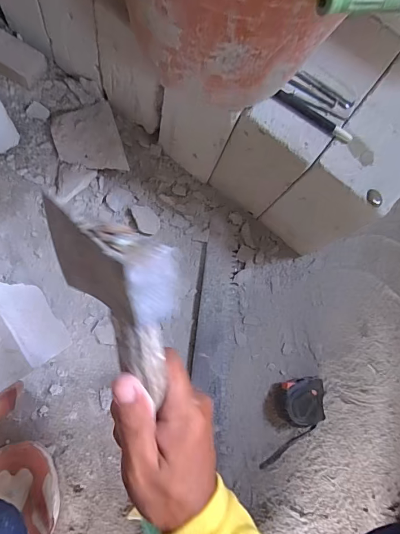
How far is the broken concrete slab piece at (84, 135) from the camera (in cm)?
56.1
